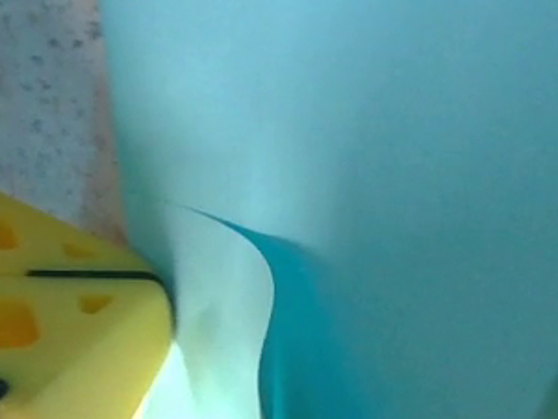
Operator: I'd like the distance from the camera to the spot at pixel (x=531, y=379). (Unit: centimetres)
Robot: 7.5 centimetres.
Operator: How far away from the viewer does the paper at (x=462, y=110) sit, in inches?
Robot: 2.9 inches.
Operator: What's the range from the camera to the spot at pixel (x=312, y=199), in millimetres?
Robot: 91 millimetres.
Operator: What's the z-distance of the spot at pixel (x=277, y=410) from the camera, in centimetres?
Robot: 9.3 centimetres.
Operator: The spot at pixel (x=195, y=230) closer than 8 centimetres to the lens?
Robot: No.
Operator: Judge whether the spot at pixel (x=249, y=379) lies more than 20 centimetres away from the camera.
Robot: No.
